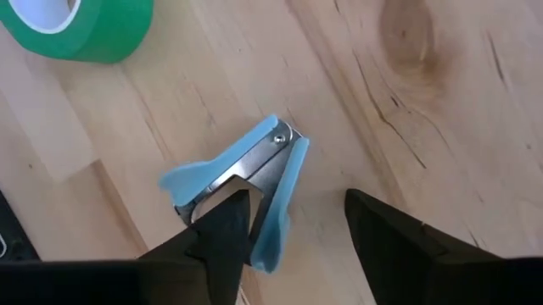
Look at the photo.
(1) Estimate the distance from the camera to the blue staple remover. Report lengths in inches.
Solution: 4.0
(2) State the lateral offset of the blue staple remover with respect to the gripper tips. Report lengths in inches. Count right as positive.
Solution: -0.6
